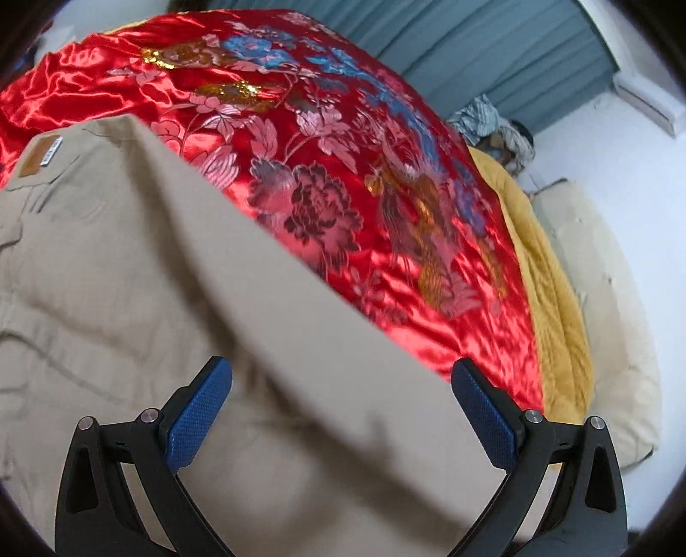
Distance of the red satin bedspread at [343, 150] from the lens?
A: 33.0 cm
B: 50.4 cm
A
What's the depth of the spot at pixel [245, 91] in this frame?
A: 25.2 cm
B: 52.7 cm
A
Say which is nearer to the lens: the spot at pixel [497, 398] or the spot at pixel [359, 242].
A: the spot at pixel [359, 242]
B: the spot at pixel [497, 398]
B
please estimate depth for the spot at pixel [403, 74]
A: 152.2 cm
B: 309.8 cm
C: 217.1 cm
A
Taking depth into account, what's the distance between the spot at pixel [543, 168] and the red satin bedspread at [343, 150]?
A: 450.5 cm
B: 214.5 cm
B
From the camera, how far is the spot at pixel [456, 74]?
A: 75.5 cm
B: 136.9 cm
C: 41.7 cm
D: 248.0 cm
B
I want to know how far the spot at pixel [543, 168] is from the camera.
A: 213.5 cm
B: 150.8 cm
B
